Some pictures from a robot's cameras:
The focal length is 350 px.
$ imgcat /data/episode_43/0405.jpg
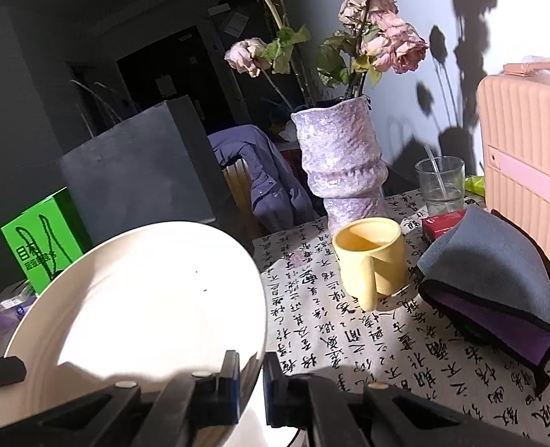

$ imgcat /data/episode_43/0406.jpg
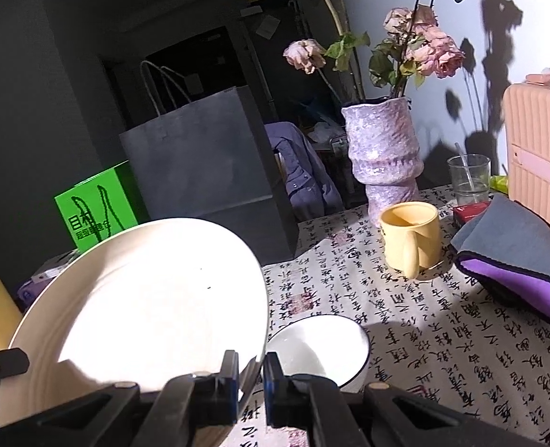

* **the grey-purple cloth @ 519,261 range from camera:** 14.4 in
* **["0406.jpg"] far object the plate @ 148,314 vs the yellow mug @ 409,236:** The yellow mug
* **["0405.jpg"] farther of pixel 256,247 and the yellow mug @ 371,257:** Pixel 256,247
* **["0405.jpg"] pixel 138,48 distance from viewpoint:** 157.7 in
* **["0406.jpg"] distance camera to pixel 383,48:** 20.2 in
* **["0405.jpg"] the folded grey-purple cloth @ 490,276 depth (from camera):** 13.2 in
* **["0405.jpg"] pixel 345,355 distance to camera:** 15.1 in
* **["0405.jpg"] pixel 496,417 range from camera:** 9.6 in
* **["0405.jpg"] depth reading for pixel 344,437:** 2.3 in
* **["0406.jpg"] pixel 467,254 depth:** 16.9 in
